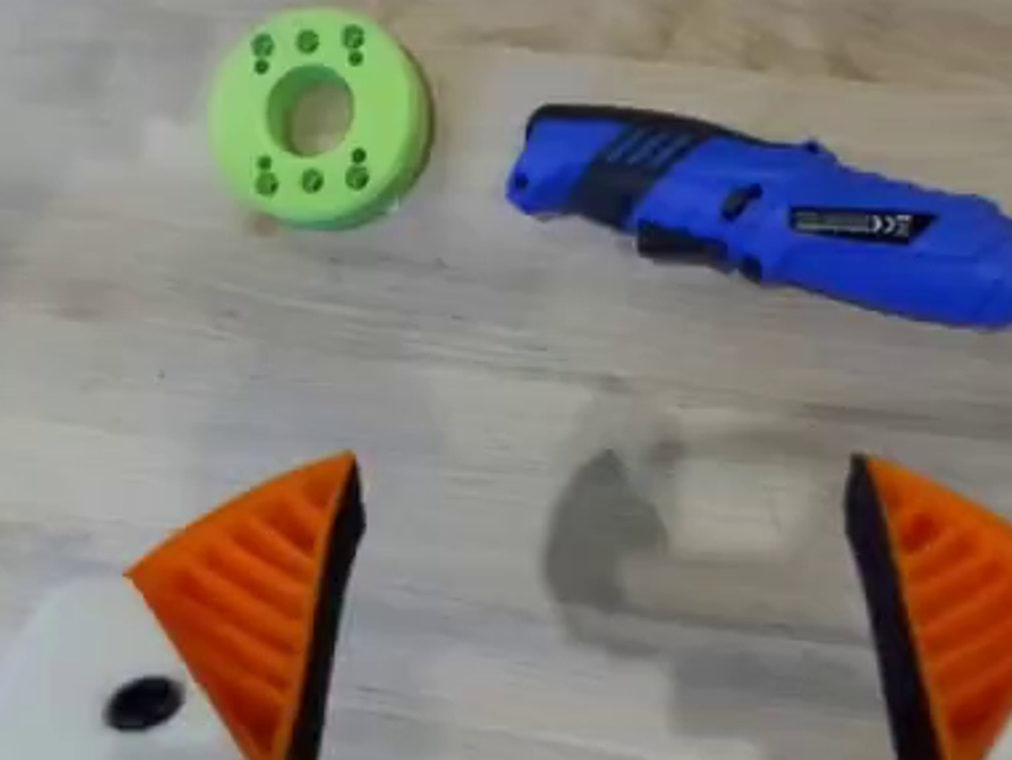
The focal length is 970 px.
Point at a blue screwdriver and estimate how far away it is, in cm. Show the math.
Position in the image: (734, 203)
Edges: (797, 286), (827, 151)
Span in the image = √((827 − 797)² + (286 − 151)²) = 138 px
True span ≈ 5.1 cm
Distance = focal length × true span / span in the image = 970 × 5.1 / 138 = 35.8 cm
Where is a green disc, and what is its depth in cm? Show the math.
Position in the image: (314, 46)
Edges: (211, 118), (428, 118)
Span in the image = 428 − 211 = 217 px
True span ≈ 9.0 cm
Distance = focal length × true span / span in the image = 970 × 9.0 / 217 = 40.2 cm
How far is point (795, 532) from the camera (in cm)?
38.9
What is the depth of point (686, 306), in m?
0.395
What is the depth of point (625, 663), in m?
0.396
